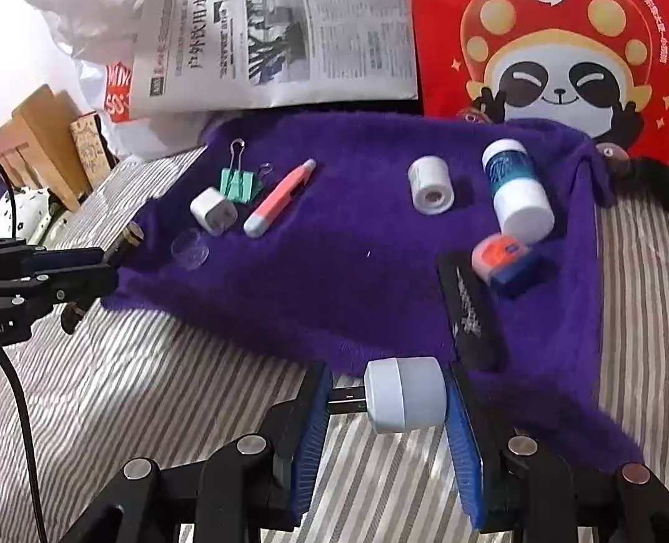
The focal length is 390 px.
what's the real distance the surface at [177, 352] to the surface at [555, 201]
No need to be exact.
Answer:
289 mm
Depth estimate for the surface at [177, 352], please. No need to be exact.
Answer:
251 mm
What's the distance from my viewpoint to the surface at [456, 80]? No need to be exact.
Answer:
266 mm
